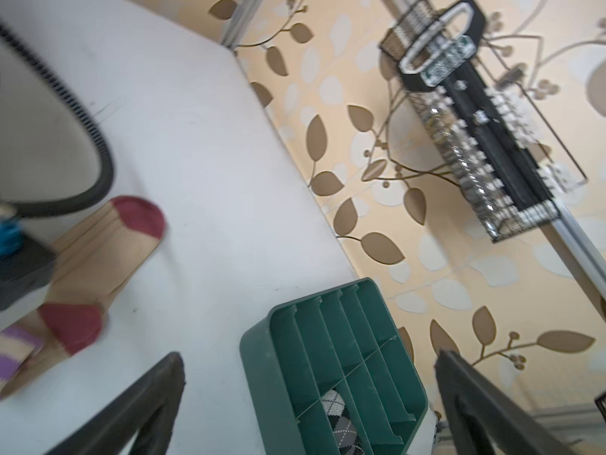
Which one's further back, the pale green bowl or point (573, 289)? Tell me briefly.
I don't see a pale green bowl.
